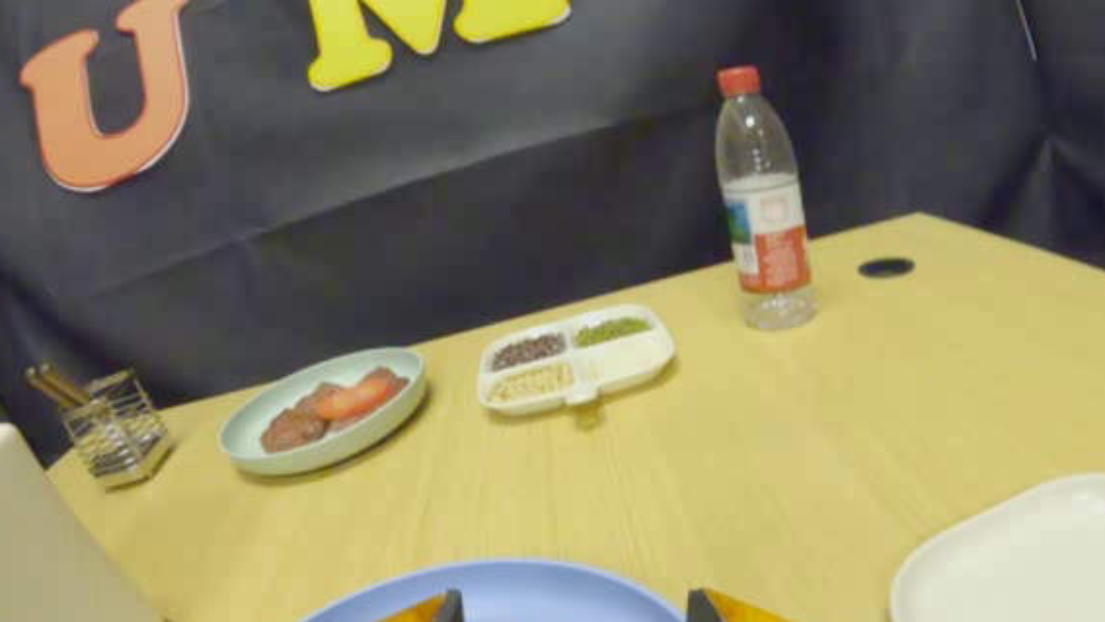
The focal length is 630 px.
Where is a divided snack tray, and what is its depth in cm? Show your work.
Pixel: (577, 359)
Edges: (476, 388), (672, 336)
Size in the image = √((672 - 476)² + (388 - 336)²) = 203 px
Physical size ≈ 17.5 cm
Depth = focal length · physical size / size in the image = 630 · 17.5 / 203 = 54.3 cm
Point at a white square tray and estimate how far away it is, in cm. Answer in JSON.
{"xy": [1080, 595], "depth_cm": 16.8}
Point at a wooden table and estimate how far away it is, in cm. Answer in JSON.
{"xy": [807, 468], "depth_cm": 32.9}
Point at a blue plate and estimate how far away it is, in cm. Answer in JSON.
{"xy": [573, 595], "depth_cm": 24.5}
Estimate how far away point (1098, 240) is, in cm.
74.8
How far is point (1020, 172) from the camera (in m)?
0.820
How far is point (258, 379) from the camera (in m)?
0.834
